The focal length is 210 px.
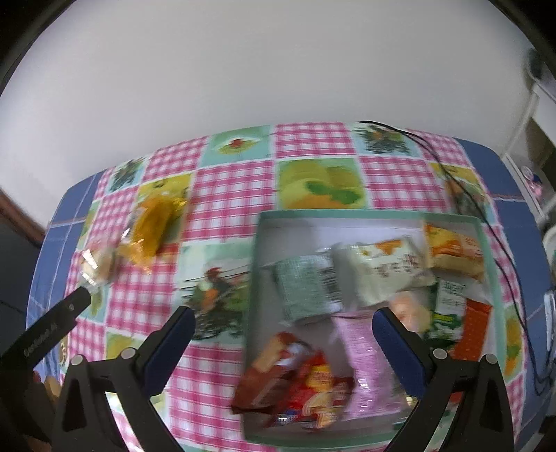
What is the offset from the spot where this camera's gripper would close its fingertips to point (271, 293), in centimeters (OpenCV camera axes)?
(-1.1, 1.2, 8.0)

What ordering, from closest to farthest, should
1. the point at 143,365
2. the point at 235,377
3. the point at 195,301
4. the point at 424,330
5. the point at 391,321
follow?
the point at 143,365
the point at 391,321
the point at 424,330
the point at 235,377
the point at 195,301

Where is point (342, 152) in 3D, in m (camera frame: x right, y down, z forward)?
(0.088, -0.136, 0.285)

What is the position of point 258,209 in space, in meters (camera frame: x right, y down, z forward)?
(-0.029, -0.043, 0.257)

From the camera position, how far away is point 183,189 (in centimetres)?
28.7

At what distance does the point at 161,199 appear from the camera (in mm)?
235

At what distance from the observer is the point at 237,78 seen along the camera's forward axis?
0.26 m

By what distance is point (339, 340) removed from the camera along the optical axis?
0.18 metres

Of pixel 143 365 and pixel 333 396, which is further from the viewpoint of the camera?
pixel 333 396

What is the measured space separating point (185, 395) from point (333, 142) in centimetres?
38.8

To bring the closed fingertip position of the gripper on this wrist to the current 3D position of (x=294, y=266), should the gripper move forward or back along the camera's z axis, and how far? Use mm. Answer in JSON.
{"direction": "forward", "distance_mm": 62}

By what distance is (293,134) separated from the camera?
1.021 feet

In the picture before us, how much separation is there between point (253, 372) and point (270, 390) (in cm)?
2.0

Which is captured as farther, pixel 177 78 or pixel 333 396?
pixel 177 78

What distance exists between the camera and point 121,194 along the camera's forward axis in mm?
312

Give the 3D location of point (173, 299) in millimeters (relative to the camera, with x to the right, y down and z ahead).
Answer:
(-127, 64, 221)

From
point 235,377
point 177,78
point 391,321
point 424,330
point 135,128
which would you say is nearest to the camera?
point 391,321

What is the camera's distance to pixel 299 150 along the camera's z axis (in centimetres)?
29.4

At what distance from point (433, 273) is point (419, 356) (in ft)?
0.56

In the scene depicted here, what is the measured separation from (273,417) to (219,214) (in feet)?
0.75

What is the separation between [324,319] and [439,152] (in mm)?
345

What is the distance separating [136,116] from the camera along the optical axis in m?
0.29

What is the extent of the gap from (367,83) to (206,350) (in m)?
0.44

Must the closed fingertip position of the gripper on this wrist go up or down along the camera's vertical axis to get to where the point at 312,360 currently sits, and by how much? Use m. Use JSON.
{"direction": "down", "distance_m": 0.047}

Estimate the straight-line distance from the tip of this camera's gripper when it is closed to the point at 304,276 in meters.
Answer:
0.06

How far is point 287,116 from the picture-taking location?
1.051 feet
